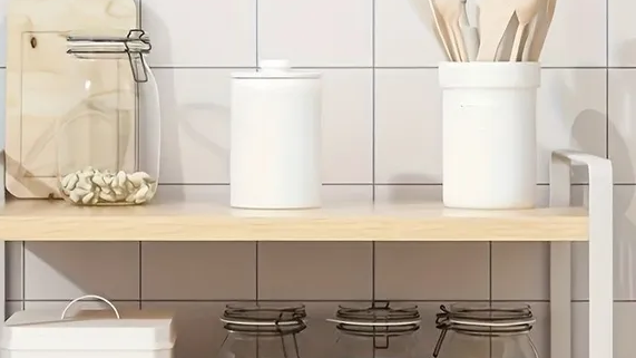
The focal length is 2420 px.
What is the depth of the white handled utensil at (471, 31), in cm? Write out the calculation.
Endpoints: (464, 2), (475, 60)
Physical size ≈ 4.9 cm
Size in the image = √((475 - 464)² + (60 - 2)²) = 59 px
Depth = focal length · physical size / size in the image = 2420 · 4.9 / 59 = 201.0 cm
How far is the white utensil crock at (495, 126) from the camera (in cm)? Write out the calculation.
Endpoints: (489, 62), (489, 209)
Physical size ≈ 12.0 cm
Size in the image = 209 - 62 = 147 px
Depth = focal length · physical size / size in the image = 2420 · 12.0 / 147 = 197.6 cm
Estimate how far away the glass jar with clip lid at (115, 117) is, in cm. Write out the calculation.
Endpoints: (113, 36), (113, 206)
Physical size ≈ 14.8 cm
Size in the image = 206 - 36 = 170 px
Depth = focal length · physical size / size in the image = 2420 · 14.8 / 170 = 210.7 cm
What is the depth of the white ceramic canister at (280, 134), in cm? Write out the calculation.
Endpoints: (276, 60), (275, 209)
Physical size ≈ 12.1 cm
Size in the image = √((276 - 275)² + (209 - 60)²) = 149 px
Depth = focal length · physical size / size in the image = 2420 · 12.1 / 149 = 196.5 cm
